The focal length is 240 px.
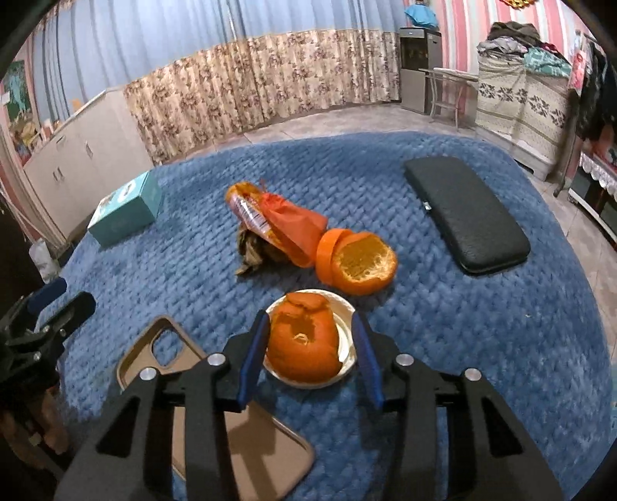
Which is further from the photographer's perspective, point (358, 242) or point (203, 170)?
point (203, 170)

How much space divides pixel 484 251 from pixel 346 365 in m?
0.136

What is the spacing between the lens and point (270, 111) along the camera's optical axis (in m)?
2.040

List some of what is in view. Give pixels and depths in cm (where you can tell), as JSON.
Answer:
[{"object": "orange peel", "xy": [304, 347], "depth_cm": 10.2}, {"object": "little white dish", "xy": [347, 320]}, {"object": "big blue blanket", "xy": [443, 339], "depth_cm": 12.4}]

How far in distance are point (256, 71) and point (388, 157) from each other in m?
2.198

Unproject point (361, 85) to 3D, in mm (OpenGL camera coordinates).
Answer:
(581, 1865, -2115)

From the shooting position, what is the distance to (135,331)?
6.33 inches

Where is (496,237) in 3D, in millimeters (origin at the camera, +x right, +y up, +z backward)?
(156, 13, -153)

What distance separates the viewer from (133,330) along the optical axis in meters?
0.161

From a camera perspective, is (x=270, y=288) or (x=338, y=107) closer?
(x=270, y=288)

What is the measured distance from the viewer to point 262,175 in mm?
283

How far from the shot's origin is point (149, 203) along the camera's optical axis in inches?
10.10

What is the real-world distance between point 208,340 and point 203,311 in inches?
1.05

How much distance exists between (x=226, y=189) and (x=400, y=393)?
28.5 centimetres

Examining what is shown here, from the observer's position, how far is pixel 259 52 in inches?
61.32

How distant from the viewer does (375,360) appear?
75 mm

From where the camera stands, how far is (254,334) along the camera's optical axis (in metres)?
0.092

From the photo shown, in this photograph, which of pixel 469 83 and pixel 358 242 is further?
pixel 469 83
